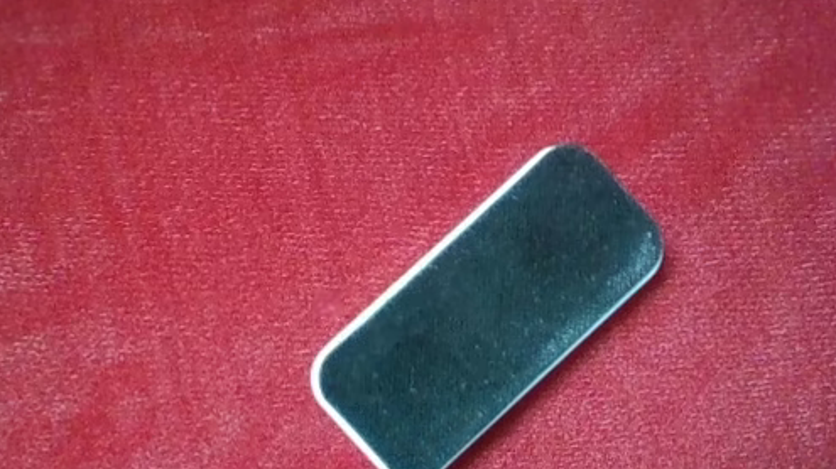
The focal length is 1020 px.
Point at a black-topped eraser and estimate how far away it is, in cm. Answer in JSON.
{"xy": [558, 248], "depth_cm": 34.6}
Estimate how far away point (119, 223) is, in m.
0.371
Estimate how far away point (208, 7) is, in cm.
37.6
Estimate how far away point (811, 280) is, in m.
0.382
